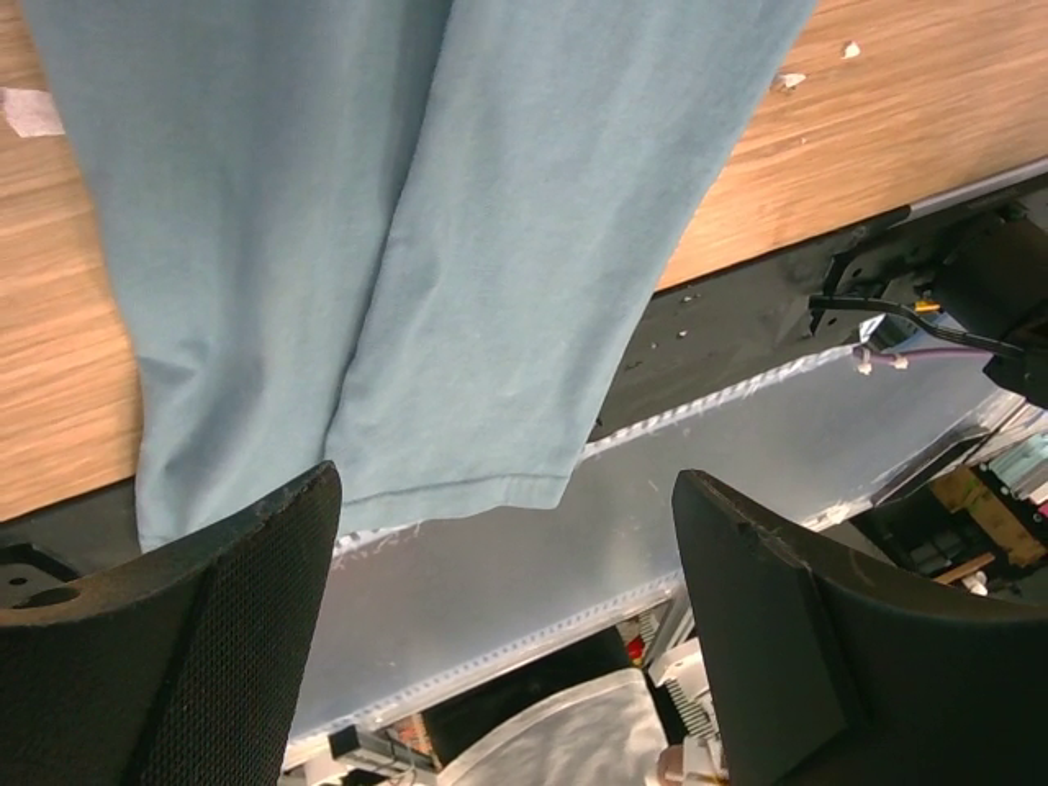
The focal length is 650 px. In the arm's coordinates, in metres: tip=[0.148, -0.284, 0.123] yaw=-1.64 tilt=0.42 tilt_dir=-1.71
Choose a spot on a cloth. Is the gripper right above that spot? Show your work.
Cloth: pixel (395, 220)
Where the gripper would land: (377, 208)
Error right in the image ≈ 0.004 m
Error up in the image ≈ -0.002 m
Image right, in the arm's axes = (cos(yaw), sin(yaw)) = (cos(-1.64), sin(-1.64)) = (-0.069, -0.998)
Image up, in the arm's axes = (-sin(yaw), cos(yaw)) = (0.998, -0.069)
Move = error right × image right + error up × image up = 0.004 × (-0.069, -0.998) + (-0.002) × (0.998, -0.069) = (-0.002, -0.004) m
Goal = tip + move = (0.148, -0.284) + (-0.002, -0.004) = (0.146, -0.288) m
Distance to move = √((-0.002)² + (-0.004)²) = 0.004 m
Lined up (within 0.02 m)? 0.004 < 0.02, so yes
